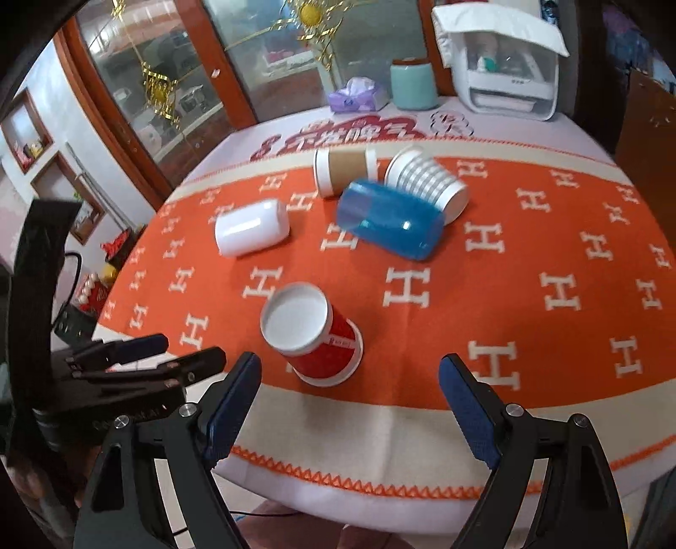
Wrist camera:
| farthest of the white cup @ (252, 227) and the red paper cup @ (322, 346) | The white cup |
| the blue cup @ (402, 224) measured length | 115 mm |
